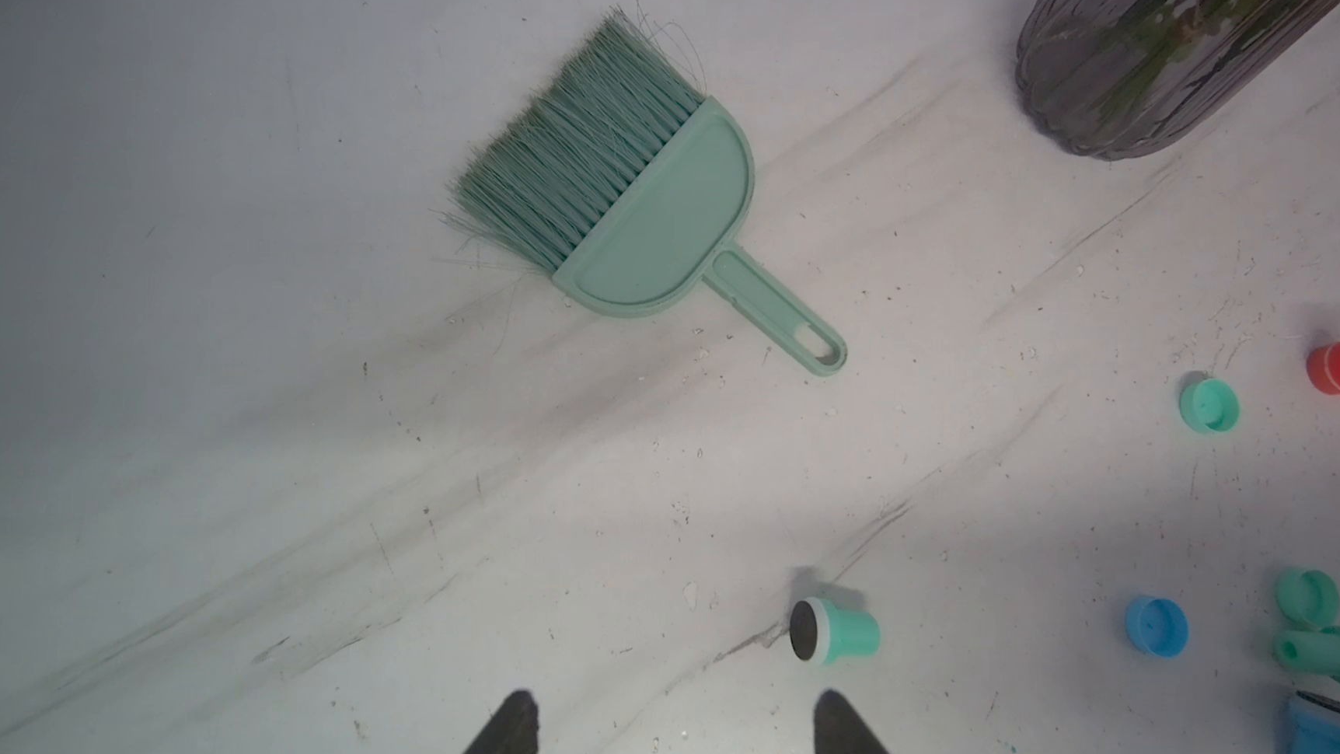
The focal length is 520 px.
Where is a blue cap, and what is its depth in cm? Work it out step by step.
Location: (1158, 628)
Edge pixels: (1125, 618), (1189, 634)
Span in pixels = √((1189 − 1125)² + (634 − 618)²) = 66 px
Physical span ≈ 3.2 cm
Depth = focal length × physical span ÷ span in pixels = 520 × 3.2 ÷ 66 = 25.2 cm
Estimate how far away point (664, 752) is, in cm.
23.1
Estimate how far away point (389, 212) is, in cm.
25.2
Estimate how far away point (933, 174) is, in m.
0.282
